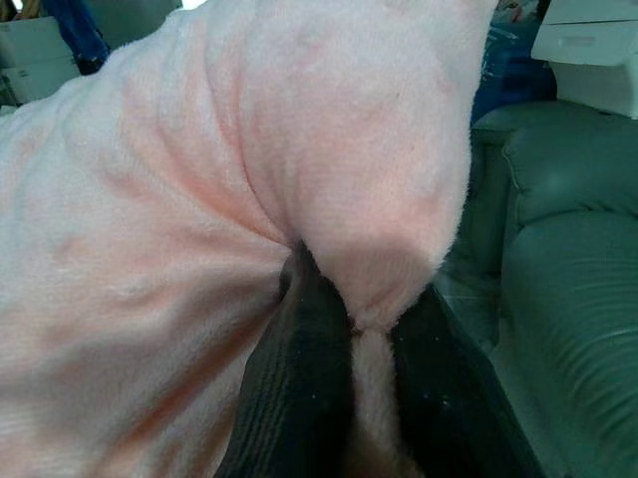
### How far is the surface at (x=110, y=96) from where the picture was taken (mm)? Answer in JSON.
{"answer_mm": 111}

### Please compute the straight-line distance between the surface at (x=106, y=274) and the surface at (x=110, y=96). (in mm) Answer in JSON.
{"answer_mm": 51}

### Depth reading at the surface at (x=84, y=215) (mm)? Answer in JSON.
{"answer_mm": 99}

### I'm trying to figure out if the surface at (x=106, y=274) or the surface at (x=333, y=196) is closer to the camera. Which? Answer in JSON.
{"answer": "surface at (x=333, y=196)"}

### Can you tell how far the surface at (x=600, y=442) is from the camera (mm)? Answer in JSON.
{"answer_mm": 561}

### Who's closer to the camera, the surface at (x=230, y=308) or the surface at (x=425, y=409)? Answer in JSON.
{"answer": "surface at (x=425, y=409)"}

